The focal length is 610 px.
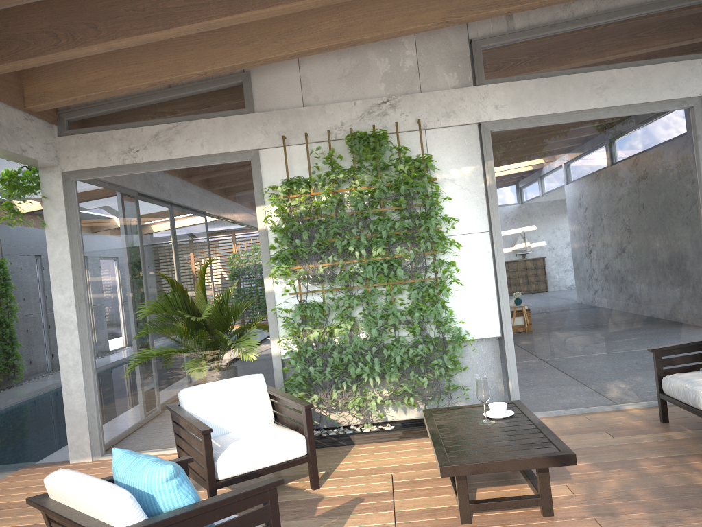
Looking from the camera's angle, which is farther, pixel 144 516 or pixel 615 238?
pixel 615 238

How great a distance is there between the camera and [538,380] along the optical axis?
5412mm

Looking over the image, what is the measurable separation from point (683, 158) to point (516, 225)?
61.6 inches

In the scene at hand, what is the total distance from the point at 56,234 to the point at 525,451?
176 inches

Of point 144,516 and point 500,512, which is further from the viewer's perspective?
point 500,512

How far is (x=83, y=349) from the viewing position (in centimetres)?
556

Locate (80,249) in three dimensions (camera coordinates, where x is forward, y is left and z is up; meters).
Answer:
(5.59, 2.49, 0.13)

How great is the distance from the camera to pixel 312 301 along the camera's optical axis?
209 inches

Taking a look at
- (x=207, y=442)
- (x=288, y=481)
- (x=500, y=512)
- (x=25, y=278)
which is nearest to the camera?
(x=500, y=512)

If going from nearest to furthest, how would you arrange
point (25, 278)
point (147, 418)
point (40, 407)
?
point (147, 418) < point (40, 407) < point (25, 278)

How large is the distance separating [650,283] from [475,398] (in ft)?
6.06

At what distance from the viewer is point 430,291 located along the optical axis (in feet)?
17.0

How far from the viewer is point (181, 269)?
556cm

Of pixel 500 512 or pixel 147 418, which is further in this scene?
pixel 147 418

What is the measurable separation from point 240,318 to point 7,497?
228cm

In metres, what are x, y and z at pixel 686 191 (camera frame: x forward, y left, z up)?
(5.35, -2.96, 0.63)

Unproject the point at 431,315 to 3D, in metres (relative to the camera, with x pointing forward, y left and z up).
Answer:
(5.22, -0.69, -0.45)

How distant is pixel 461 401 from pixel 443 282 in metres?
1.11

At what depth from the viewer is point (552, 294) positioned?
17.7ft

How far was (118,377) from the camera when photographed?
18.3ft

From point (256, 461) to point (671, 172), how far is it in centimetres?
426

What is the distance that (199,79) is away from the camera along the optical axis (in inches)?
218

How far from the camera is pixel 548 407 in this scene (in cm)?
541
